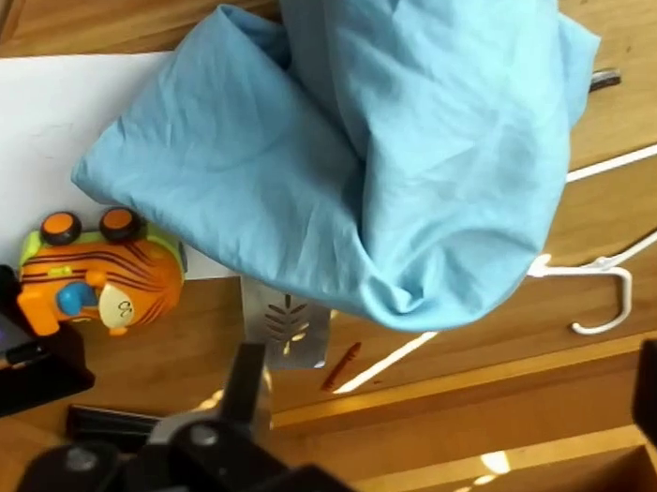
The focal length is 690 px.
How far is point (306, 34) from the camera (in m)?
0.371
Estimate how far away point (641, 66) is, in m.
0.469
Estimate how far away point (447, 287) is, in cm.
36.0
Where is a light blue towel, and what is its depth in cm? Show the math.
Position in the image: (338, 144)
Endpoints: (189, 35), (567, 165)
Size in the image = sqrt((567 - 189)^2 + (165 - 35)^2) = 400 px
Real size: about 22.0 cm
Distance from the camera = focal length * real size / size in the image = 690 * 22.0 / 400 = 38.0 cm
